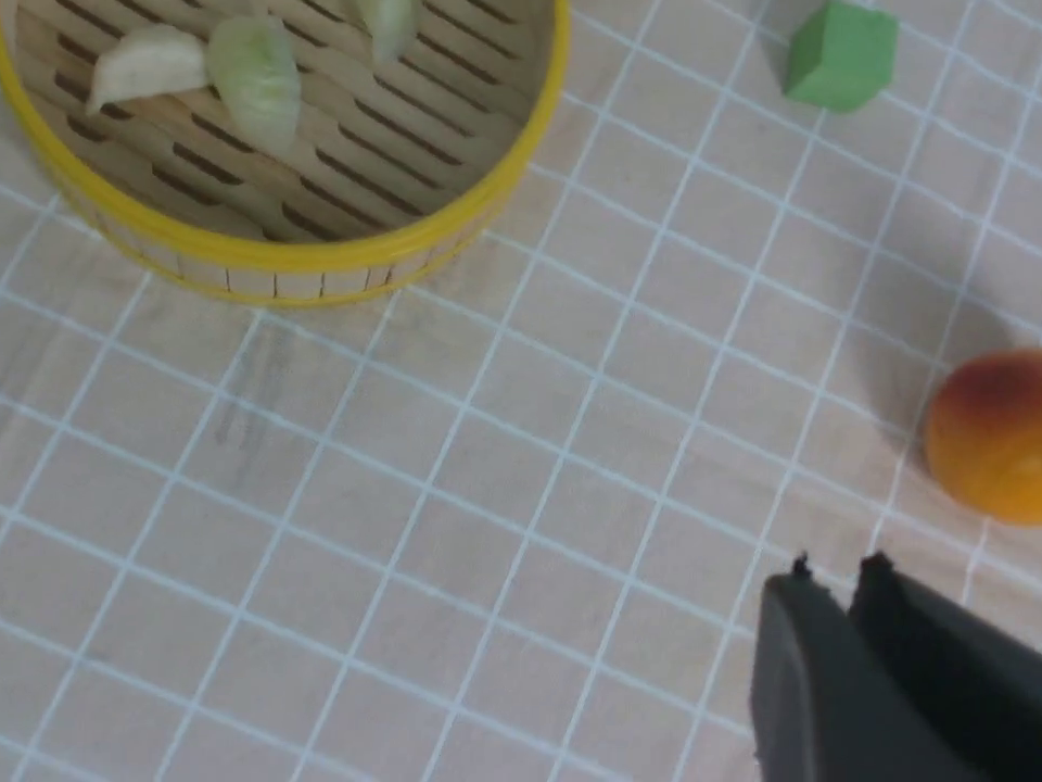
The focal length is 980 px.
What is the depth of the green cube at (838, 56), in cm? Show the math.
Real size: about 4.8 cm
Opposite edges: (791, 43), (892, 71)
Size in pixels = sqrt((892 - 791)^2 + (71 - 43)^2) = 105 px
Distance = focal length * real size / size in pixels = 980 * 4.8 / 105 = 44.8 cm
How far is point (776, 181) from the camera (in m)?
0.47
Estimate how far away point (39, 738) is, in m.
0.38
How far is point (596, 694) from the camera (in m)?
0.41
